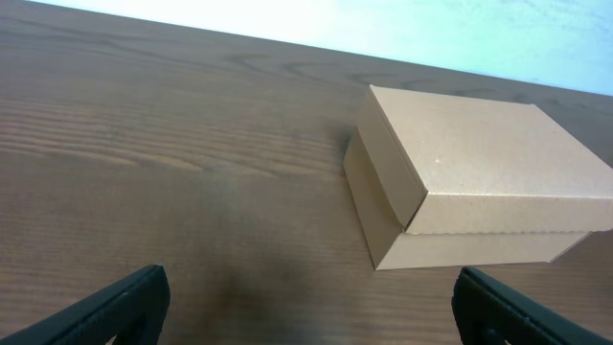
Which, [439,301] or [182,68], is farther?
[182,68]

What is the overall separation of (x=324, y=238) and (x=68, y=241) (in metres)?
0.201

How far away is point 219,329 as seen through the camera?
20.9cm

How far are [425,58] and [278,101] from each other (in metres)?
0.367

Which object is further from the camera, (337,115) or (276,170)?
(337,115)

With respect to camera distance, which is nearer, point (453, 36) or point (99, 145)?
point (99, 145)

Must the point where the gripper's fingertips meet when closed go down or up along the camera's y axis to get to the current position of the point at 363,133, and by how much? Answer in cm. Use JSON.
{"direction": "up", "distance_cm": 7.0}

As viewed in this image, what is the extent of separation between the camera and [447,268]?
281mm

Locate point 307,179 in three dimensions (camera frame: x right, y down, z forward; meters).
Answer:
(-0.001, 0.007, 0.328)

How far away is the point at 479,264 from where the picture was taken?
0.947 ft

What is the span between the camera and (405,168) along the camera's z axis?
21.7 cm

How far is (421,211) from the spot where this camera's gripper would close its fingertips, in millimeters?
131

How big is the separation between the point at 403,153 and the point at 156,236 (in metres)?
0.202

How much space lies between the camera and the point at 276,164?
335 mm

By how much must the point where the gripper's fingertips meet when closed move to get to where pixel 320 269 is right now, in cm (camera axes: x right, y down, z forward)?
(1.0, 4.6, 16.1)

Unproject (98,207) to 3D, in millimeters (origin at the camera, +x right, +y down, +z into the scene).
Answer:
(-175, 28, 256)

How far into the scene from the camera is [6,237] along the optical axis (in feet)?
0.737

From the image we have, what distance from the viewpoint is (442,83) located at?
0.575 meters

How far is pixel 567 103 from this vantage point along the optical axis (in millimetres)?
631

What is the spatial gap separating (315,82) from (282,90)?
65mm

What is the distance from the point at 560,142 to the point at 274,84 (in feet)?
1.128

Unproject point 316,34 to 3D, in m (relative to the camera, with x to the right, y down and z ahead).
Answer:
(0.014, -0.257, 0.573)

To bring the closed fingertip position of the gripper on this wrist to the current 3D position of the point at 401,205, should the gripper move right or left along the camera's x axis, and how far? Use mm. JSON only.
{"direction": "right", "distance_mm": 66}

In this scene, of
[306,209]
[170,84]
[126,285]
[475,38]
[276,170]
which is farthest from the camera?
[475,38]

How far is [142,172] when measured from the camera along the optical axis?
292 millimetres

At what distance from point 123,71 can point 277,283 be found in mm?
350

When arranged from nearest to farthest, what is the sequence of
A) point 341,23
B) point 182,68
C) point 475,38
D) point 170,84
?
point 170,84
point 182,68
point 341,23
point 475,38
